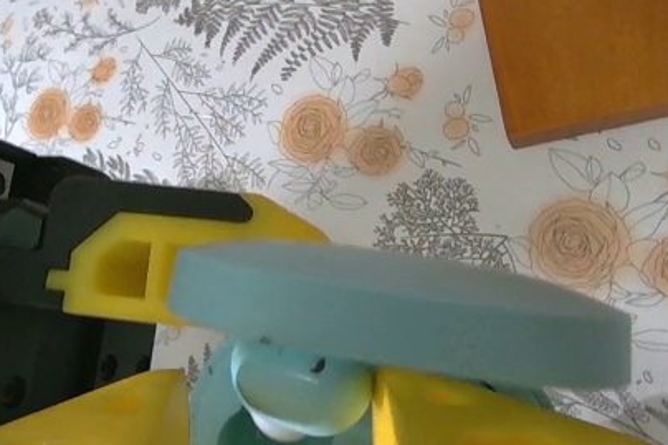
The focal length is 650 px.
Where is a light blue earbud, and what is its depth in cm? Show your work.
Location: (301, 386)
Endpoints: (232, 384), (366, 410)
Size in the image = sqrt((366 - 232)^2 + (410 - 384)^2) = 136 px
Real size ≈ 1.9 cm
Depth = focal length * real size / size in the image = 650 * 1.9 / 136 = 9.1 cm
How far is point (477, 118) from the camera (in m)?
0.320
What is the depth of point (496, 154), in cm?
31.1
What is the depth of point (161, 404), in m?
0.078
